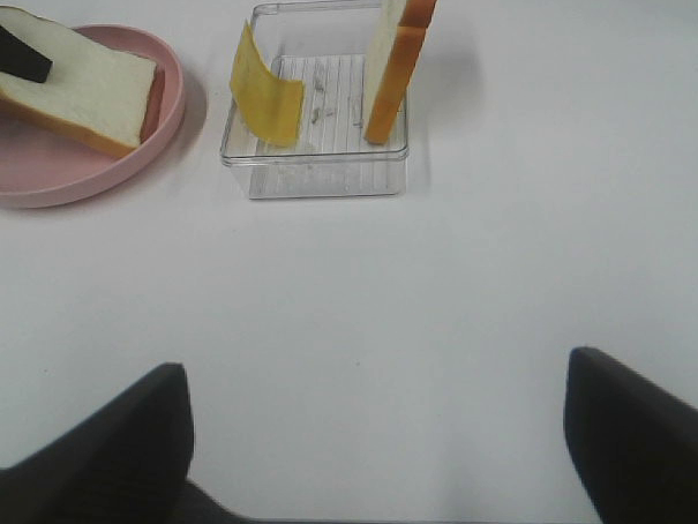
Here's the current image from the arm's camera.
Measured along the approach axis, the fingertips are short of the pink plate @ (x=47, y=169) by 368 mm.
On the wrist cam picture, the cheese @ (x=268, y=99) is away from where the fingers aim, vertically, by 14 mm up.
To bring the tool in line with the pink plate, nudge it left.
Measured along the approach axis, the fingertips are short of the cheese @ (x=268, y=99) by 399 mm.
